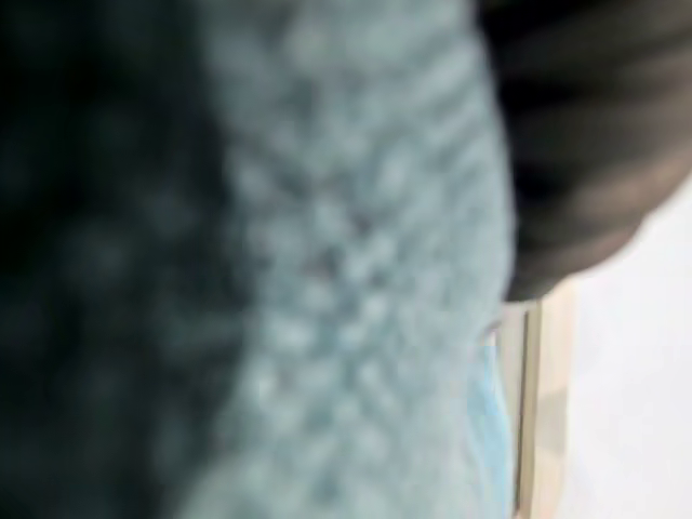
Operator: How far off is the spot at (151, 204) from whoever took this picture, in centimeters? Return JSON.
Robot: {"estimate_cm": 3.2}
Operator: Which object lies further away from the lens, the spot at (677, 167) or the spot at (81, 473)? Return JSON.
Robot: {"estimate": "spot at (677, 167)"}
Operator: Tell me how far into the scene the spot at (267, 356) sits, measured from the camera. Give it in centimeters. Return JSON.
Robot: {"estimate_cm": 3.8}
